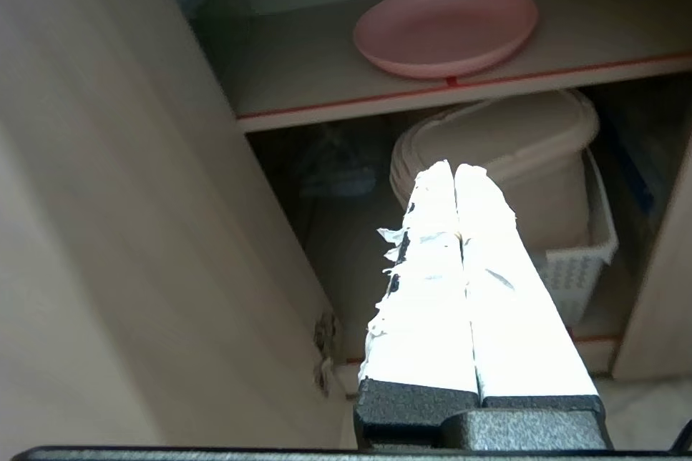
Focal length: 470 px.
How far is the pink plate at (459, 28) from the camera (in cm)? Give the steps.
Real size ≈ 19.6 cm
Edge pixels: (355, 43), (537, 17)
Size in pixels = √((537 − 355)² + (43 − 17)²) = 184 px
Depth = focal length × real size ÷ size in pixels = 470 × 19.6 ÷ 184 = 50.1 cm
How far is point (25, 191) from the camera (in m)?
0.235
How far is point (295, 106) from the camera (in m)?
0.471
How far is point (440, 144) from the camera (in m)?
0.550
